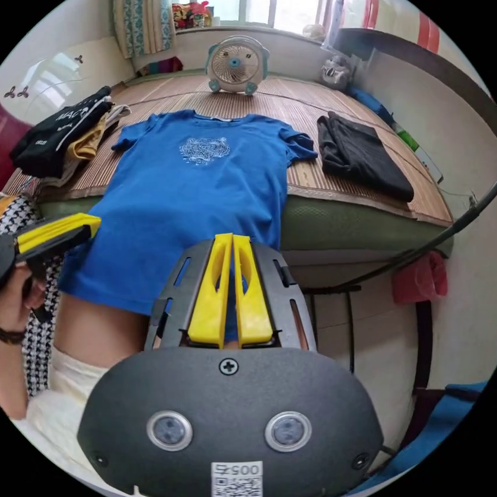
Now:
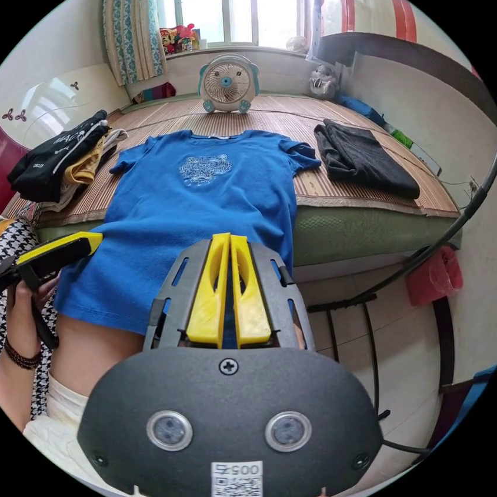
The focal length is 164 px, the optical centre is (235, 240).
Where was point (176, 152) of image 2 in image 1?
[178, 132]
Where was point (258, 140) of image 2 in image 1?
[259, 126]
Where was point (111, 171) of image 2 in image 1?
[113, 148]
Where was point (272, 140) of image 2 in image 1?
[273, 127]
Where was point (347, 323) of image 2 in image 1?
[329, 310]
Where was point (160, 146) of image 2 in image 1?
[162, 124]
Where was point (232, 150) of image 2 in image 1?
[232, 134]
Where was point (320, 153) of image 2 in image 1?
[319, 145]
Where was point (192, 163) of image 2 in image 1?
[192, 144]
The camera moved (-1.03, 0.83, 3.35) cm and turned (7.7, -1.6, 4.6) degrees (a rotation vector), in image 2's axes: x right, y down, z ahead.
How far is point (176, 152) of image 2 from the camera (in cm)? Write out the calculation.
Match in image 1: (178, 132)
Lens distortion: too large to triangulate
Depth by eye ≈ 47.7 cm
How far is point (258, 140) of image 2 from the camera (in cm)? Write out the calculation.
Match in image 1: (259, 126)
Lens distortion: too large to triangulate
Depth by eye ≈ 49.4 cm
